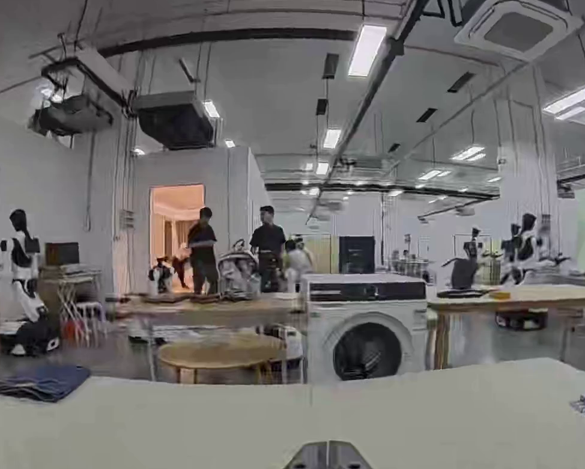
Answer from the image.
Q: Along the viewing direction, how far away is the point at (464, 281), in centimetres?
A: 211.7 centimetres
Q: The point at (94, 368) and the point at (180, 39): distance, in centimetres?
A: 388.1 centimetres
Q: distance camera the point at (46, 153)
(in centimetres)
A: 486.1 centimetres
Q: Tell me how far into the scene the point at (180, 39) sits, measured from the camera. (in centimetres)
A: 385.8 centimetres
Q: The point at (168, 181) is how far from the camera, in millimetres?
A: 6616 millimetres
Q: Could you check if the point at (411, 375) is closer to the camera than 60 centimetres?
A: no
